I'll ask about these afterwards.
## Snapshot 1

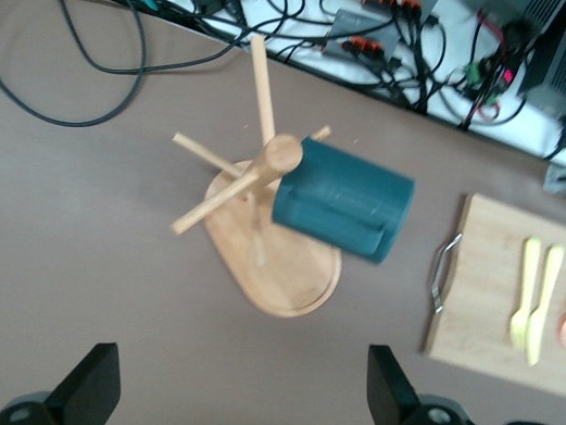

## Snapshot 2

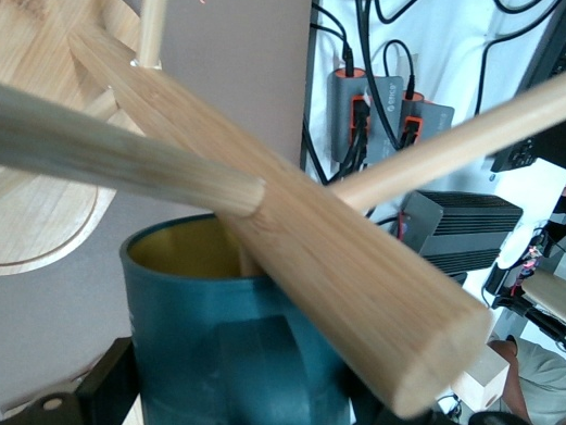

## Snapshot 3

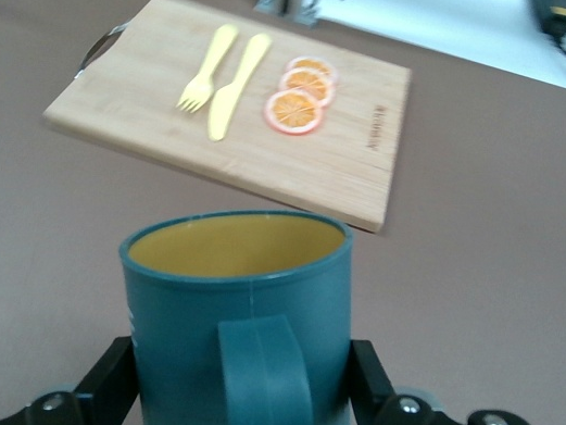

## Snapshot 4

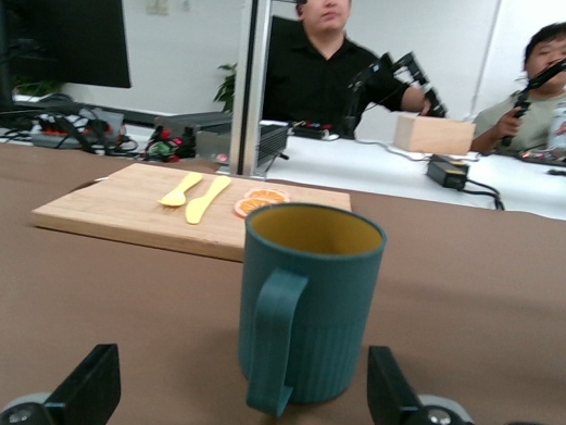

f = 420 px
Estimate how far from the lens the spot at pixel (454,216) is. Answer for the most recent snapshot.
627 millimetres
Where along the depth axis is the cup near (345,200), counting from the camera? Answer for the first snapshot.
316 millimetres
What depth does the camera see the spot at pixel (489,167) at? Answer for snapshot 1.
636 millimetres
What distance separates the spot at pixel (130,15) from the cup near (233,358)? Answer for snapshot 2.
253 millimetres
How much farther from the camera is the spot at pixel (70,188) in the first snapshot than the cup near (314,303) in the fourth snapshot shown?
301 millimetres
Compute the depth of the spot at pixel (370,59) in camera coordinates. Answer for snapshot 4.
1570 millimetres
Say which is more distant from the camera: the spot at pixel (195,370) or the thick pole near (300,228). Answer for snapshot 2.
The spot at pixel (195,370)
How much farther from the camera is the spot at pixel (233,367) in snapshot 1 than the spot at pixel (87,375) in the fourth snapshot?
422 millimetres
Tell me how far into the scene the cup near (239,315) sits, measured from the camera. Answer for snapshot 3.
106 millimetres
